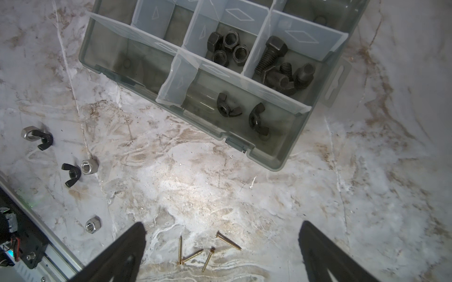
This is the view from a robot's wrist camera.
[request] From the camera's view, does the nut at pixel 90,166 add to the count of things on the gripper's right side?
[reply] no
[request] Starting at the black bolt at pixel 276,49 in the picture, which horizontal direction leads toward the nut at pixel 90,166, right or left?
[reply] left
